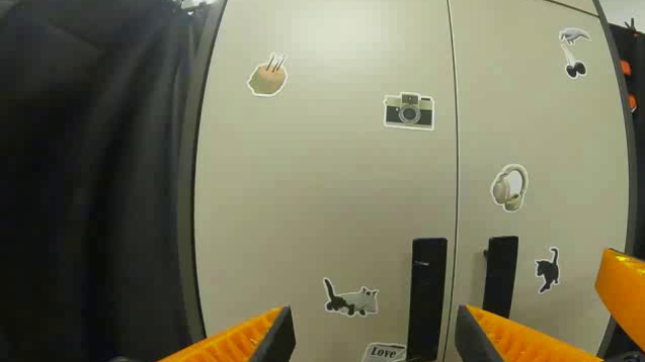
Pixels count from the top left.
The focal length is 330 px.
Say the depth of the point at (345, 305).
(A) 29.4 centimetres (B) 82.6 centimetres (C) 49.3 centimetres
A
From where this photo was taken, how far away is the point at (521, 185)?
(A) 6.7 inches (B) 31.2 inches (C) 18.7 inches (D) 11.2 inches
D
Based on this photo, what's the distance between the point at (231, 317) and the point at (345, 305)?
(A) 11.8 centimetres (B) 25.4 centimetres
A
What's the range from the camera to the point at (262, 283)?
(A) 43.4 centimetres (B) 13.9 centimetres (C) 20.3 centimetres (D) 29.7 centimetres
D
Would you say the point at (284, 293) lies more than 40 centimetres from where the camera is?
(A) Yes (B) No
B
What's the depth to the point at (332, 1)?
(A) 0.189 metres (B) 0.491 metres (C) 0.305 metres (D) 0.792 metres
C
